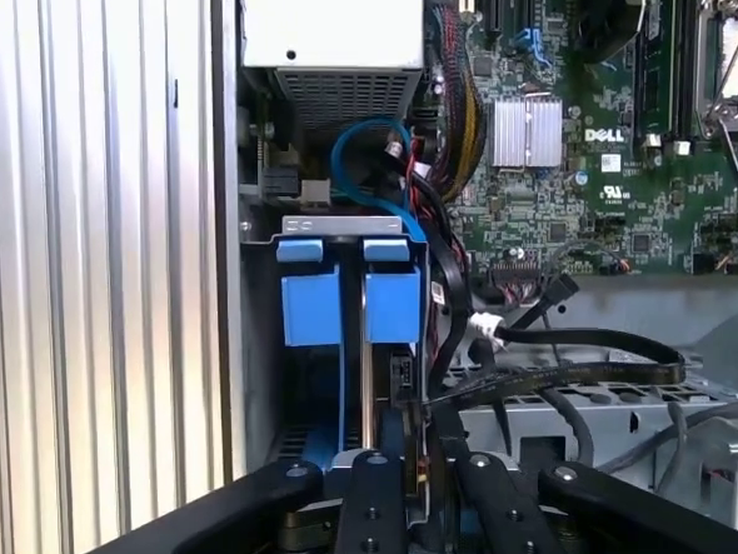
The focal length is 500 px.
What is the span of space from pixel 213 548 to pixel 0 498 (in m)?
0.353

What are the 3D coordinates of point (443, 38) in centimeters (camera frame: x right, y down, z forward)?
(3.6, -11.6, 23.9)

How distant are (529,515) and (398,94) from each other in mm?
163

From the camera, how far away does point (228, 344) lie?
0.570 feet

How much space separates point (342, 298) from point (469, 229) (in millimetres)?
155

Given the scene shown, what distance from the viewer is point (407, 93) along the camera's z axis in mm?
198

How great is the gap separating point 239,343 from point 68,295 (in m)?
0.223

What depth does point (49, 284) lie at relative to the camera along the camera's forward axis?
0.332 meters

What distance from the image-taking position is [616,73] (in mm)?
316

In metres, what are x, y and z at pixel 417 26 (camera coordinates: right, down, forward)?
(0.017, -0.087, 0.170)

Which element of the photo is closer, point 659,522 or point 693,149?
point 659,522

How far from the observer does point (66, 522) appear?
1.125 feet

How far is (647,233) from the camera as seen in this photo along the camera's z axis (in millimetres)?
327

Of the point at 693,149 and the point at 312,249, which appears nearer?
the point at 312,249

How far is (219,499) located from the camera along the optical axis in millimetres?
97

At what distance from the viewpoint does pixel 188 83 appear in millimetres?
328

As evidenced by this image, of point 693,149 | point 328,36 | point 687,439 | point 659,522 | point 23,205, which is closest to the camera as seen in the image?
point 659,522

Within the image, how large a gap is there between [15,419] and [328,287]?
28.7 centimetres

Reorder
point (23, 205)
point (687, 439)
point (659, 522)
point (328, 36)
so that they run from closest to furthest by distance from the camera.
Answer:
point (659, 522) → point (328, 36) → point (687, 439) → point (23, 205)

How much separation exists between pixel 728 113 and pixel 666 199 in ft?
0.220

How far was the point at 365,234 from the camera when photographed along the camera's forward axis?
0.603ft

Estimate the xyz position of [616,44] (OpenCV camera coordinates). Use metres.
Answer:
(0.133, -0.125, 0.260)

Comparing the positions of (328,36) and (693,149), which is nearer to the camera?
(328,36)
